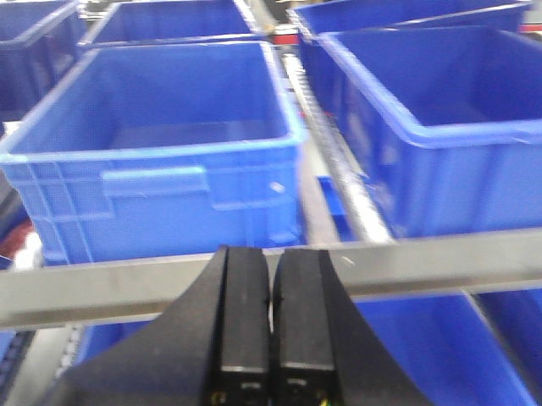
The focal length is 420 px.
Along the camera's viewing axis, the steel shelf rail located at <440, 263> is 51.7cm out.
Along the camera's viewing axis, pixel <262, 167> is 44.9cm out.
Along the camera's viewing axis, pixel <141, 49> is 75.8cm out.
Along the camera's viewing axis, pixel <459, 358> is 94.7cm out.
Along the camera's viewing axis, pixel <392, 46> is 85.9cm out.
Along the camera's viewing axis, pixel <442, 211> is 52.9cm out.
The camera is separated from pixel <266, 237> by 50.9cm.
